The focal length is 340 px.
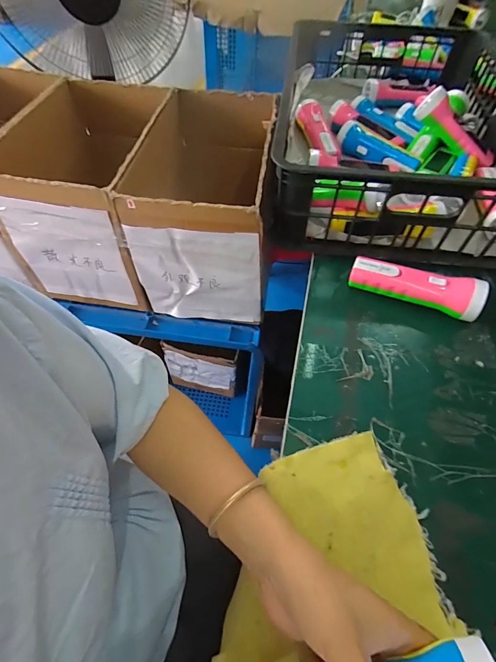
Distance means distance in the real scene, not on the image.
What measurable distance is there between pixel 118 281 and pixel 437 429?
534 millimetres

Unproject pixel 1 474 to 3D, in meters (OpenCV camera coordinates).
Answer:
(-0.129, 0.075, 0.176)

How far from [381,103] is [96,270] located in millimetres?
690

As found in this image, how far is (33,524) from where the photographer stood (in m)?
0.193

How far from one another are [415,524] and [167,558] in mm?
259

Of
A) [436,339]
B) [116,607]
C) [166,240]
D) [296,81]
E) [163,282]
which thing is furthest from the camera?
[296,81]

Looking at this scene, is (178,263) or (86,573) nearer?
(86,573)

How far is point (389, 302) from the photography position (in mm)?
464

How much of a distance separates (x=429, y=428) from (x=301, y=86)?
72.8 cm

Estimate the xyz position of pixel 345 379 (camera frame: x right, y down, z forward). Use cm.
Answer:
(11.5, 5.7, 39.7)

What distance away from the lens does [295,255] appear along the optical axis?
1356mm

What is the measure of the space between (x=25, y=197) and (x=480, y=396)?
658 millimetres

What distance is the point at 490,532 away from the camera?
309mm

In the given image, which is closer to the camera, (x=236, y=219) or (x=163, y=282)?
(x=236, y=219)

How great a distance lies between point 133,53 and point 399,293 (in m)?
0.815

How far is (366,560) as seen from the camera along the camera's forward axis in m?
0.295

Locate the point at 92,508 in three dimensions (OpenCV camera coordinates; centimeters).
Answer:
(-11.3, 12.9, 24.4)

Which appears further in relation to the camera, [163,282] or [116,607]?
[163,282]

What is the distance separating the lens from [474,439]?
1.178 ft

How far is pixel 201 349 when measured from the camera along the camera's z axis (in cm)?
92.9

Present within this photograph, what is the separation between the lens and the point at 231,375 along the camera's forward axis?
1.004 meters

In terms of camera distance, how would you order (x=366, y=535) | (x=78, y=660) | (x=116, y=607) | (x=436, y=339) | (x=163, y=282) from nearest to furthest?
(x=78, y=660), (x=366, y=535), (x=116, y=607), (x=436, y=339), (x=163, y=282)

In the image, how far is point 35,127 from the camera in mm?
716
